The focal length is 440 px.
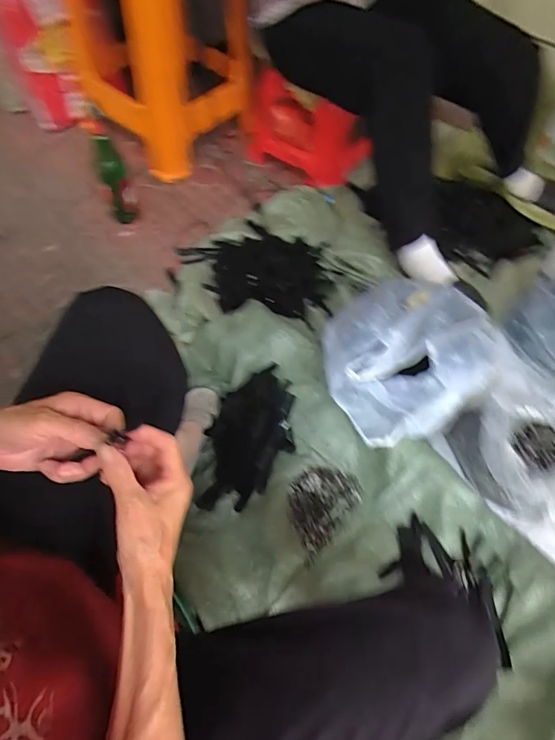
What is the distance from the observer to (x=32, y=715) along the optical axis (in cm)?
25.4

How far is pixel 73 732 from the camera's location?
11.34 inches

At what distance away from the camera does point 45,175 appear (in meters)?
1.10

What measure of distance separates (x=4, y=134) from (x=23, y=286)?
1.469 ft

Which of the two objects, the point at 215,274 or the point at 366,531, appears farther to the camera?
the point at 215,274

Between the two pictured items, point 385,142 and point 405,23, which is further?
point 385,142

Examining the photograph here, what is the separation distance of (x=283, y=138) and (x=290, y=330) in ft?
2.05

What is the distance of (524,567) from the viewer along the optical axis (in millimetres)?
682

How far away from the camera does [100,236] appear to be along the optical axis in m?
1.03

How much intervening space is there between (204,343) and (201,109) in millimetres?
654

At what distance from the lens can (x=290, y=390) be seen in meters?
0.86

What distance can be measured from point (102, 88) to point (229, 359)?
0.81 metres

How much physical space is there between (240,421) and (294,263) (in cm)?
42.1

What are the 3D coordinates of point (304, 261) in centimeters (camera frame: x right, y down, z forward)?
(6.4, -25.6, 102.9)

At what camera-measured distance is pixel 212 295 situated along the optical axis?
97.3cm

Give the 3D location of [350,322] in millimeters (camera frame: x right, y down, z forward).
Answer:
(136, -87, 806)

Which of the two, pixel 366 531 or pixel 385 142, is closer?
pixel 366 531

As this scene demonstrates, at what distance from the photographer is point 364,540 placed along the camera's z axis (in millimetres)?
739

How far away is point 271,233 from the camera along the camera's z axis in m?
1.08

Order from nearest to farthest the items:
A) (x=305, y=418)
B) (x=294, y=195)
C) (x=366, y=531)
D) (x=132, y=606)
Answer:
(x=132, y=606) → (x=366, y=531) → (x=305, y=418) → (x=294, y=195)

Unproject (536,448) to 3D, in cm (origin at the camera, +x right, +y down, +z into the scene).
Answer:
(44.7, 13.6, 75.3)

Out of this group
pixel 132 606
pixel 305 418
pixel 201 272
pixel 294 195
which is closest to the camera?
pixel 132 606

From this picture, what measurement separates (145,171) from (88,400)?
3.263 feet
